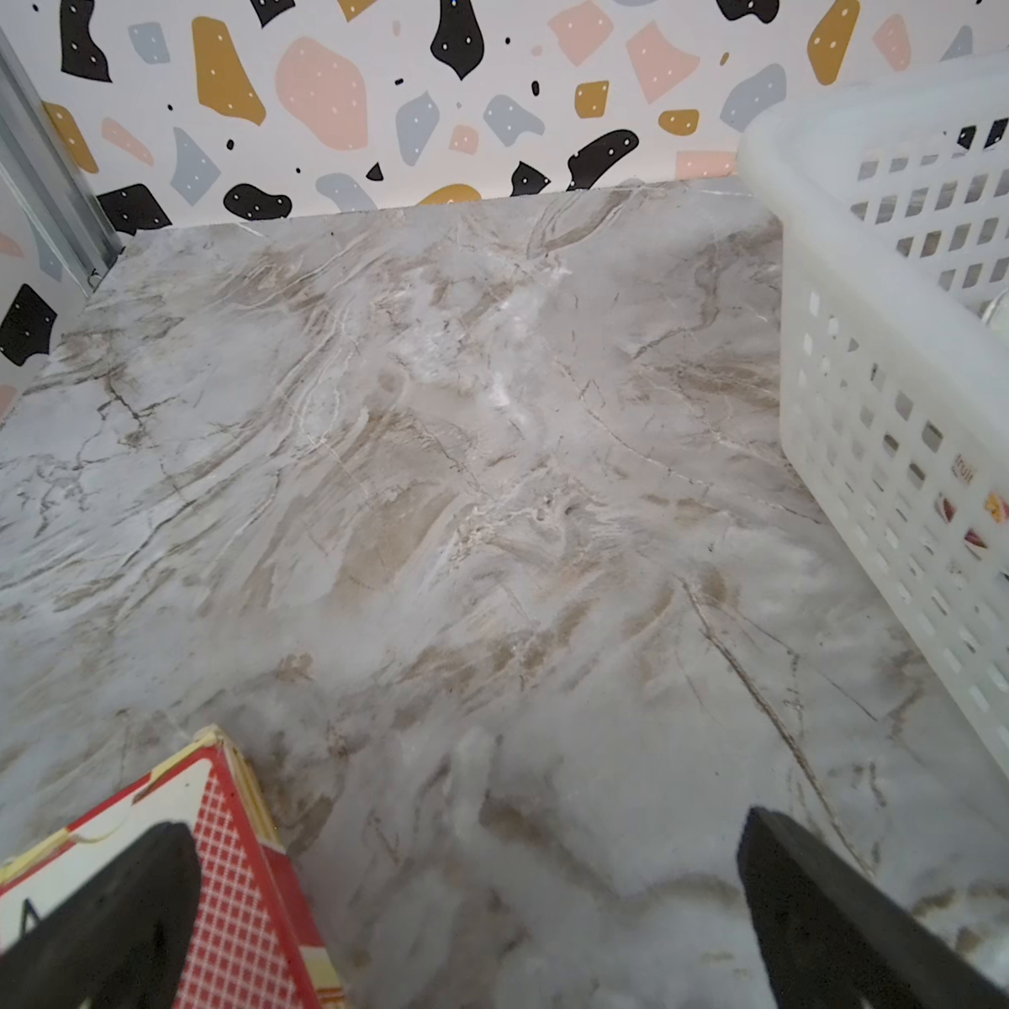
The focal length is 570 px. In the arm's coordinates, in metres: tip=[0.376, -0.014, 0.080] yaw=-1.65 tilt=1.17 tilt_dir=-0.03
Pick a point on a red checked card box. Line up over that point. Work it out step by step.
Red checked card box: pixel (233, 872)
Spot straight below the gripper: (497, 911)
Error right in the image ≈ -0.065 m
Error up in the image ≈ 0.006 m
Image right, in the arm's axes = (cos(yaw), sin(yaw)) = (cos(-1.65), sin(-1.65)) = (-0.079, -0.997)
Image up, in the arm's axes = (-sin(yaw), cos(yaw)) = (0.997, -0.079)
Move = error right · image right + error up · image up = -0.065 · (-0.079, -0.997) + 0.006 · (0.997, -0.079) = (0.011, 0.064) m
Target = tip + move = (0.376, -0.014) + (0.011, 0.064) = (0.387, 0.050) m
Length of the move = √(0.011² + 0.064²) = 0.065 m
Lined up already (within 0.02 m)? 0.065 ≥ 0.02, so no
